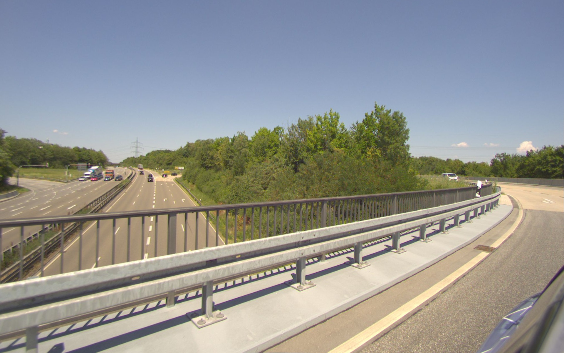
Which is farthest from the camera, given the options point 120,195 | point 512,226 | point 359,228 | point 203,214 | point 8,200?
point 120,195

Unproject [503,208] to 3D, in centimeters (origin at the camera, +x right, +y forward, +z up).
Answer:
(990, 1284, -150)

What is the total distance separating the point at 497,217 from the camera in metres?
10.1

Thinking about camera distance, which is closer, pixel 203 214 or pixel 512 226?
pixel 512 226

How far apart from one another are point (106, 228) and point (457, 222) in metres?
37.6

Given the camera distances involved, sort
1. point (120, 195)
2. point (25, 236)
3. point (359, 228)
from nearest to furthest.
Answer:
point (359, 228), point (25, 236), point (120, 195)

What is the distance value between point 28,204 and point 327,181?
52.0 metres

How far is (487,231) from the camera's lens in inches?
309

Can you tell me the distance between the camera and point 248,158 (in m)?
71.2

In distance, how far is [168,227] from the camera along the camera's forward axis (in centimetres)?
3672

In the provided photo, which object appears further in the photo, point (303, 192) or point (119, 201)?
point (119, 201)

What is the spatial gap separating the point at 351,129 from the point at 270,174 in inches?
553

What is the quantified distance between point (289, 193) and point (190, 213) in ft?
69.7

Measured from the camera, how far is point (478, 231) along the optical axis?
299 inches

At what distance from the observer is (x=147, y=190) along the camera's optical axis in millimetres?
77355

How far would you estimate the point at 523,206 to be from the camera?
49.2ft

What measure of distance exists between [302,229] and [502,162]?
7511 centimetres

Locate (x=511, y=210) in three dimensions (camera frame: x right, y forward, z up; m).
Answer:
(9.94, 12.43, -1.51)

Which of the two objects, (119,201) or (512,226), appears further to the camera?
(119,201)

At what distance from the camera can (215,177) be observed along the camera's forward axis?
72902 mm

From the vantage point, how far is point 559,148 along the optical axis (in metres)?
57.8

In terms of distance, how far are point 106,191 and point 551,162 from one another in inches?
3633

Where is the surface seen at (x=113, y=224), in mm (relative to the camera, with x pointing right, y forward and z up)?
(-21066, 37264, -6362)
